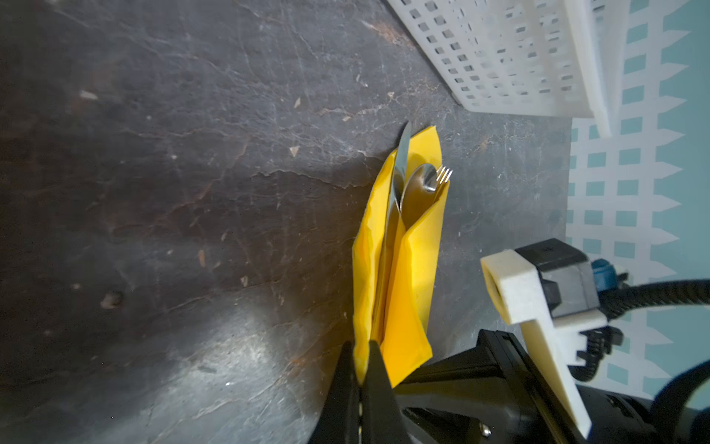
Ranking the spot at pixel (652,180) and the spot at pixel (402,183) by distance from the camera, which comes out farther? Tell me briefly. My answer is the spot at pixel (652,180).
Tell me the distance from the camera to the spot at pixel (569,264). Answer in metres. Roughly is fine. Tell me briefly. 0.13 m.
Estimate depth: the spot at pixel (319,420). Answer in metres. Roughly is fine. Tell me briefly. Around 0.06 m.
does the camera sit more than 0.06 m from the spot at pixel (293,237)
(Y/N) Y
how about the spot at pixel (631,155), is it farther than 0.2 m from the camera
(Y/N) Y
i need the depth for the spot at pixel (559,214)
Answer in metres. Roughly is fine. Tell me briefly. I'd estimate 0.51 m.
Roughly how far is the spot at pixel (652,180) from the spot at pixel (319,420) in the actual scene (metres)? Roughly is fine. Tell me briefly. Around 0.74 m, point to point.
